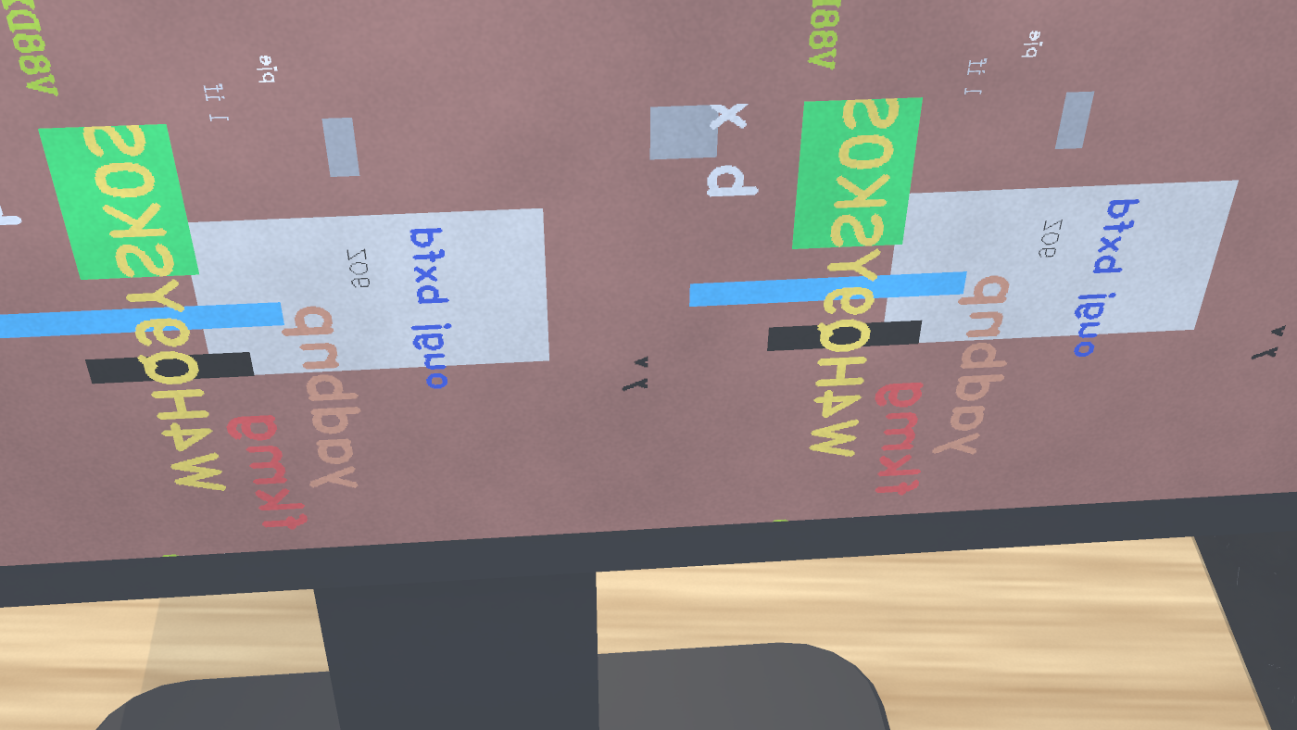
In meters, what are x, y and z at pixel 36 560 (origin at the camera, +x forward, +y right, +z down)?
(0.256, -0.108, 0.035)

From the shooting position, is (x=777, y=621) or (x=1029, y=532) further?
(x=777, y=621)

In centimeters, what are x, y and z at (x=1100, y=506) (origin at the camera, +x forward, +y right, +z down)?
(27.3, 8.5, 2.7)

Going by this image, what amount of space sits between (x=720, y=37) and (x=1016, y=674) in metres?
0.276

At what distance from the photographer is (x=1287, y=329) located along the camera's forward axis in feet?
0.817

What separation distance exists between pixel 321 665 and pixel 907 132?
0.906 feet

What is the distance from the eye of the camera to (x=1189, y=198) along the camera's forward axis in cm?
23.0

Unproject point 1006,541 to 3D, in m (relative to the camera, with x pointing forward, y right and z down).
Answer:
(0.276, 0.068, 0.034)

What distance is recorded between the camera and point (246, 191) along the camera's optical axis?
0.703 ft

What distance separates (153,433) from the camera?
241 mm

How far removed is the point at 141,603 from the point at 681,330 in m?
0.273

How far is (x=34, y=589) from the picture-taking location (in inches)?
10.27

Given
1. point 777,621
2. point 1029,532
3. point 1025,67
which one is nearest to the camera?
point 1025,67

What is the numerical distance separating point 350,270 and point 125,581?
8.1 cm

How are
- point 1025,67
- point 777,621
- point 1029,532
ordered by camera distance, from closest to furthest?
point 1025,67 < point 1029,532 < point 777,621

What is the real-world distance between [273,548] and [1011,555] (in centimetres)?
27.6

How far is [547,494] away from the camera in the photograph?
257mm

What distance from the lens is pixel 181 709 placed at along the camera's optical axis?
0.400 metres

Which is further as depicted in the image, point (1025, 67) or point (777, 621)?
point (777, 621)

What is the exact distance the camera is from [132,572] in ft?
0.855

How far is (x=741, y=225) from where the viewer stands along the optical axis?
0.741ft

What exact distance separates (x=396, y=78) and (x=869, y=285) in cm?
8.3

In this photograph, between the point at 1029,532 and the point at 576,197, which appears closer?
the point at 576,197
